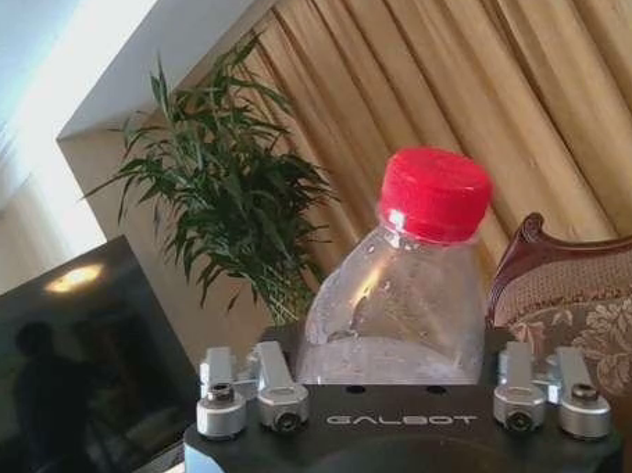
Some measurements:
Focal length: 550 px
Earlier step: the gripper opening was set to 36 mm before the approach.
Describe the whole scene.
A clear plastic bottle with a red cap stands just beyond a black gripper with silver metal parts. Behind it are a leafy green plant, tan curtains and a patterned seat with a carved wooden frame. A dark, glossy screen on the left reflects a light and a person's silhouette, and the whole view is tilted.
camera to the curtain at [585, 70] distance pls
Give it in m. A rough figure will do.
2.0 m
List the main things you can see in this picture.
Bottle, gripper, plant, curtain, dark screen, chair
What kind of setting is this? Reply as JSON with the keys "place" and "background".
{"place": "indoor room", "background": ["tan curtains", "green plant", "dark screen", "patterned upholstered seat"]}
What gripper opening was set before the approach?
The gripper opening was set to 36 mm.
